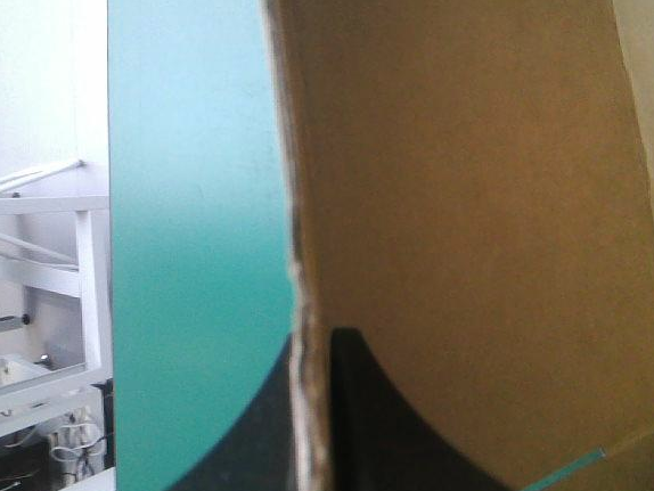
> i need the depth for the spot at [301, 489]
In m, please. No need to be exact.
About 0.07 meters.
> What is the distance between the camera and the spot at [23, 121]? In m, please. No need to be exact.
About 1.98 meters.
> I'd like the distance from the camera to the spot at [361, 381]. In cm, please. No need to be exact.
About 9 centimeters.
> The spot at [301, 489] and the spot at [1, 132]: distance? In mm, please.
About 2404 millimeters.
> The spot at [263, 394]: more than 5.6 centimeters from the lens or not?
Yes.
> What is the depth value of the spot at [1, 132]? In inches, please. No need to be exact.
About 82 inches.
